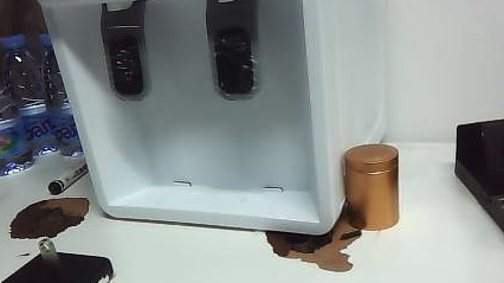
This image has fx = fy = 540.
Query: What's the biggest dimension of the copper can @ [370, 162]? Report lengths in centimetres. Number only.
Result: 7
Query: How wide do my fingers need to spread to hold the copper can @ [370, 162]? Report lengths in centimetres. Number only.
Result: 4
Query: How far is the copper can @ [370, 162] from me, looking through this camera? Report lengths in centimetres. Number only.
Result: 45
